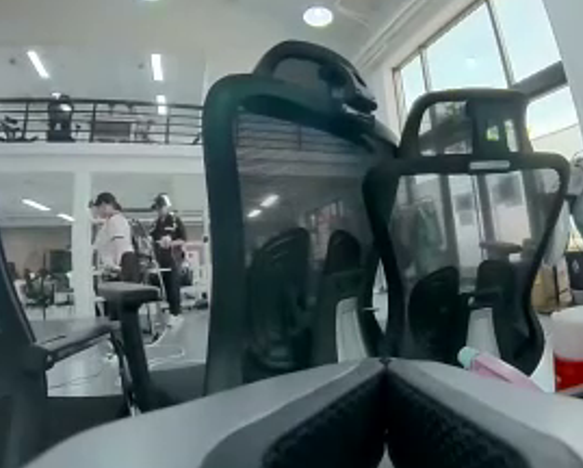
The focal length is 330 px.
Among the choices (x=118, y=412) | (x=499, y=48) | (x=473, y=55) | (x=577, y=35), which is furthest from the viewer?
(x=473, y=55)

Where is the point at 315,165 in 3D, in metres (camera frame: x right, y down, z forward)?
(0.042, -0.128, 0.608)

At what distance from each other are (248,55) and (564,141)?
4828 mm

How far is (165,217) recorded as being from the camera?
4474mm

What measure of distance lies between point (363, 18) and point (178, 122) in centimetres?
344.0

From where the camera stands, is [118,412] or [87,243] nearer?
[118,412]

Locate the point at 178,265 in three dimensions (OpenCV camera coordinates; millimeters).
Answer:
(-1468, 416, 4365)

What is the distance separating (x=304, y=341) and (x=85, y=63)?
586.7 centimetres

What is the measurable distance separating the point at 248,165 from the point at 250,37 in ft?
17.97

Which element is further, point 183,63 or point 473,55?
point 183,63

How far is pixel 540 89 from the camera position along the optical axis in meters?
2.72

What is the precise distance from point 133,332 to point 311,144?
0.51 m

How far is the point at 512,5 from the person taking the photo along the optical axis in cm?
278.5

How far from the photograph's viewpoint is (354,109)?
57.8 centimetres

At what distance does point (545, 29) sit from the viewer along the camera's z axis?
248.9 cm

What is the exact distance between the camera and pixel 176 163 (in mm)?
4831

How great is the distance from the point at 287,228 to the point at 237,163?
0.16 meters

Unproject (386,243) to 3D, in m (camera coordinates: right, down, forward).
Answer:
(0.213, 0.025, 0.719)

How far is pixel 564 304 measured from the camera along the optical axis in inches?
93.31

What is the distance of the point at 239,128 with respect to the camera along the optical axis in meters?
0.49

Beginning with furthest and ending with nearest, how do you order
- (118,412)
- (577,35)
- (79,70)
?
(79,70) > (577,35) > (118,412)

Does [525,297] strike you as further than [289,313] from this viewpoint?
Yes

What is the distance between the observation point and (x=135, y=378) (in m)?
0.64
